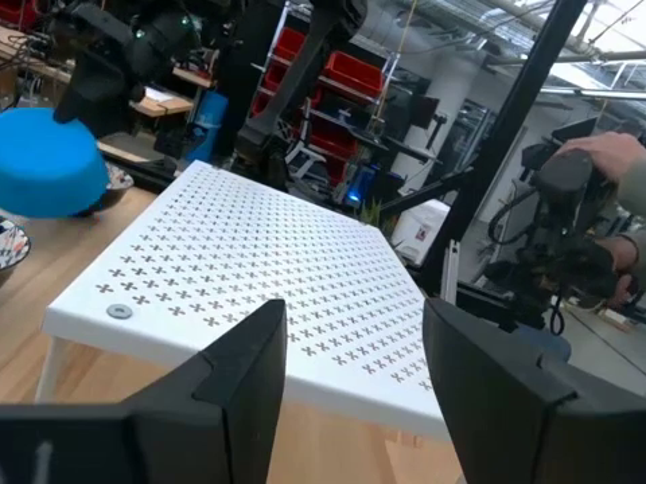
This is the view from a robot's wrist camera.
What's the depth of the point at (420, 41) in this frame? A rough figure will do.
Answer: 4.5 metres
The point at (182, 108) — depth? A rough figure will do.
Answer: 2.2 metres
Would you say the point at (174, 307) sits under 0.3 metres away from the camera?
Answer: Yes
